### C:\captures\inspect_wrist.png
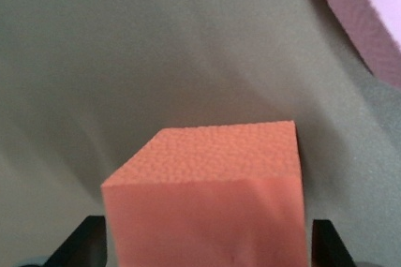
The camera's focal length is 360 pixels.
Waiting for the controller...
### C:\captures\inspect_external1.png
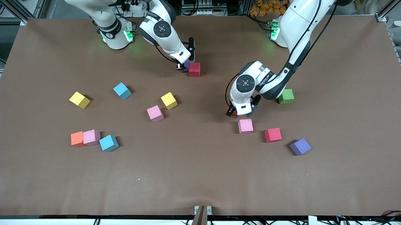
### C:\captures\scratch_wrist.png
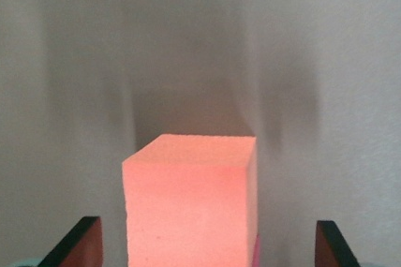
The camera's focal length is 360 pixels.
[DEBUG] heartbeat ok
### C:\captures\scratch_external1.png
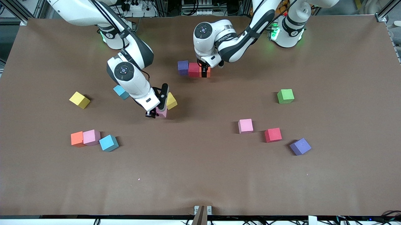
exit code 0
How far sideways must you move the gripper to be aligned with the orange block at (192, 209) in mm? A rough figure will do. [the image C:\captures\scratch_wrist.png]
Left: 8 mm

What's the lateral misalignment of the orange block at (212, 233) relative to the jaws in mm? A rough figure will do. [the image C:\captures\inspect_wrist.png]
Right: 5 mm

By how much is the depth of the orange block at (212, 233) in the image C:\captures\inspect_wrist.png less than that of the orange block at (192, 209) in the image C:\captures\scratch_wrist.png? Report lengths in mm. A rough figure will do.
63 mm

